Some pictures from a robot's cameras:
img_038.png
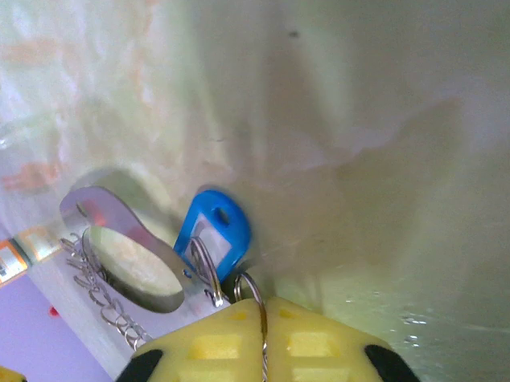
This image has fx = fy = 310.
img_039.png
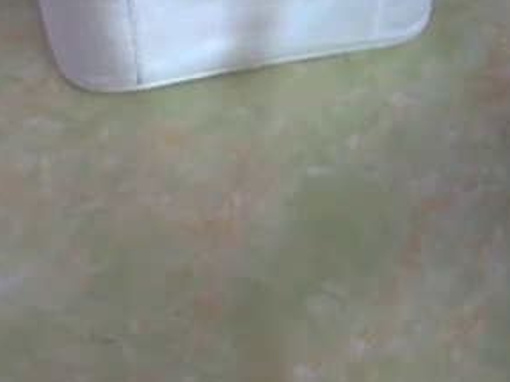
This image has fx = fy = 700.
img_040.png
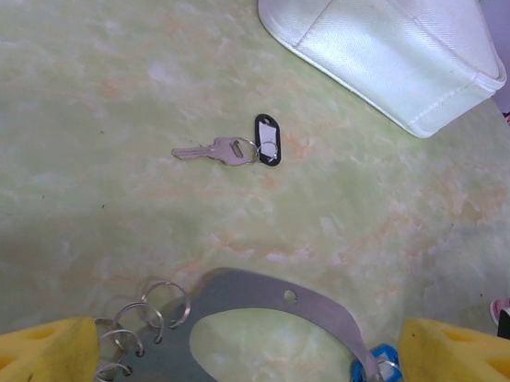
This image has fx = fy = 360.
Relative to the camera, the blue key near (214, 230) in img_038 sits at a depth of 95 millimeters.
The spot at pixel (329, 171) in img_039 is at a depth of 400 millimeters.
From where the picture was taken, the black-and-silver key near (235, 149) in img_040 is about 255 millimeters away.
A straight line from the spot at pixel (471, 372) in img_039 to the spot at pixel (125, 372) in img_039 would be 159 millimeters long.
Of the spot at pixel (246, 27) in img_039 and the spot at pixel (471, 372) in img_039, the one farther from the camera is the spot at pixel (246, 27) in img_039.
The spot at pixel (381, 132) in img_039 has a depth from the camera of 421 millimeters.
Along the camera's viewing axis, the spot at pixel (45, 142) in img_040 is 188 millimeters out.
